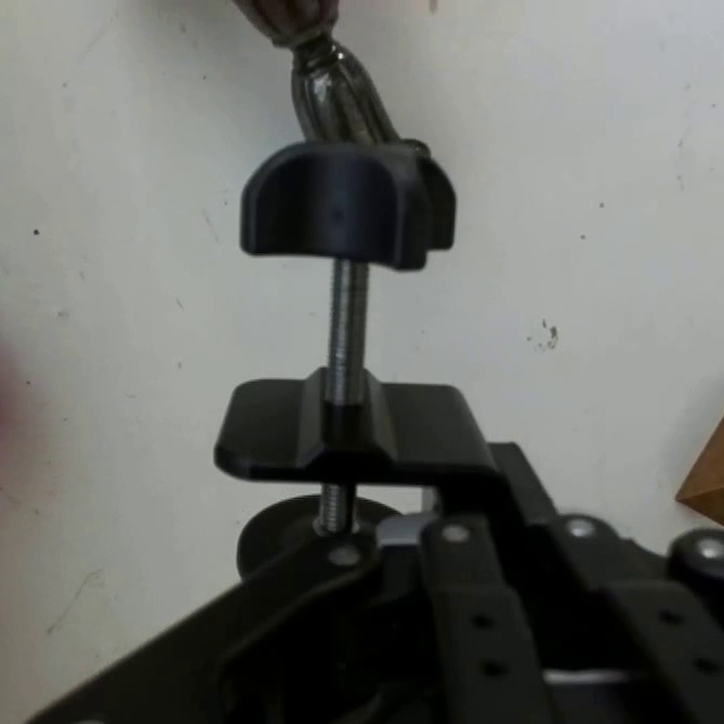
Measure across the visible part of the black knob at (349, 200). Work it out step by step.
Actual span ≈ 1.9 cm
Opposite edges: (344, 259), (354, 144)
Apparent span = √((354 - 344)² + (259 - 144)²) = 115 px
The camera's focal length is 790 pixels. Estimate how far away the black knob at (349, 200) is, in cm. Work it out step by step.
Distance = focal length · actual span / apparent span = 790 · 1.9 / 115 = 13.1 cm
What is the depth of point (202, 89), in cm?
24.8
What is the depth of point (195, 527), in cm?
27.9
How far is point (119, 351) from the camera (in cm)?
26.0
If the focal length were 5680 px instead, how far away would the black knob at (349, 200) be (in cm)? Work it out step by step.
Distance = focal length · actual span / apparent span = 5680 · 1.9 / 115 = 93.8 cm
